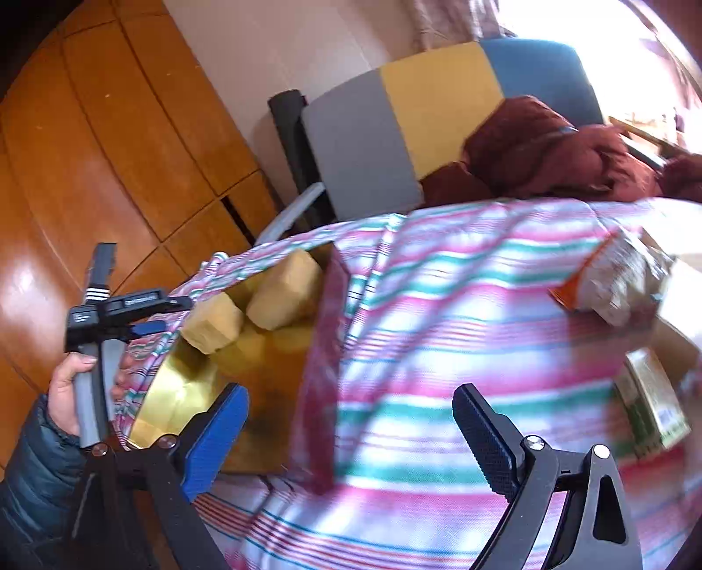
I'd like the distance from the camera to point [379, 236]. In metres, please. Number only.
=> 0.403
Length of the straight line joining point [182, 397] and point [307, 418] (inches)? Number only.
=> 10.9
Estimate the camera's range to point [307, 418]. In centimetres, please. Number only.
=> 16.3
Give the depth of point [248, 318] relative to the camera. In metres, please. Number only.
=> 0.385
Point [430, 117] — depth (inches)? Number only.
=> 27.2
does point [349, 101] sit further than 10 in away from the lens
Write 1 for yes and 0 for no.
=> 1
